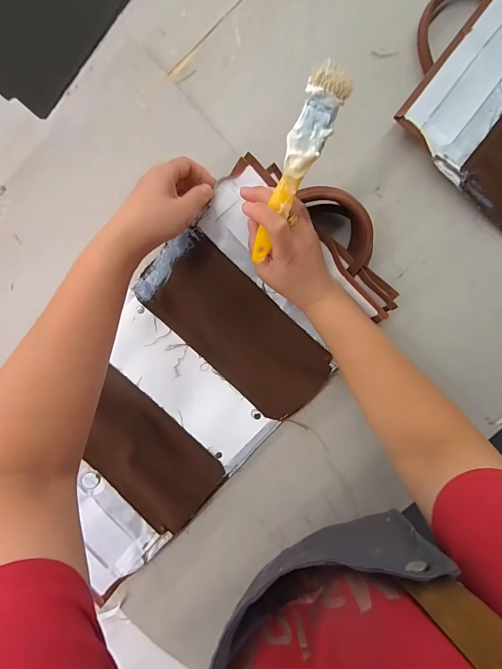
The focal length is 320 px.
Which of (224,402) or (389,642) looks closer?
(389,642)

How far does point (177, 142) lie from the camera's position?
37.3 centimetres

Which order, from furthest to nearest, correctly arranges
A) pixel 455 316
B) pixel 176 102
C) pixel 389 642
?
pixel 455 316 → pixel 176 102 → pixel 389 642

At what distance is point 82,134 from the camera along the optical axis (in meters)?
0.38

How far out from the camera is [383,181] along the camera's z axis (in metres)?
0.38

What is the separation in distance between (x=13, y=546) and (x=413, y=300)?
437 millimetres

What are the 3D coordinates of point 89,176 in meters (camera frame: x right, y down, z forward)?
(-0.201, -0.197, 0.384)

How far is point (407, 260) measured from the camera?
0.39 m

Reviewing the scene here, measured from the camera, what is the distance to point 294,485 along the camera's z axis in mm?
438

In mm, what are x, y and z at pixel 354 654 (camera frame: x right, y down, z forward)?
(59, 184, 193)

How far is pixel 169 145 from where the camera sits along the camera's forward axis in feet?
1.23

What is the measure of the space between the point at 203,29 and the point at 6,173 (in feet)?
0.97

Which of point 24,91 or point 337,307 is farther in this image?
point 24,91

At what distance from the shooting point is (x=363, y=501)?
43.3cm

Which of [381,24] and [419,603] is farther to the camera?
[381,24]

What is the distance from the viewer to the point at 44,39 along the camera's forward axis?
35.4 cm

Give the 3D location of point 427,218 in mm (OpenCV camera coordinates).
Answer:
(212, -140, 379)

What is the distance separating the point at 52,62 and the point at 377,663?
24.33 inches

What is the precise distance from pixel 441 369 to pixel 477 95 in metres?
0.32

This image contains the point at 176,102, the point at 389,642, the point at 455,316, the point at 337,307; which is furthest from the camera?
the point at 455,316

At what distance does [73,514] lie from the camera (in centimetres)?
23.3

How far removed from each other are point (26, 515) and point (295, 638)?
182mm

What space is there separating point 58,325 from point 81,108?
1.023ft
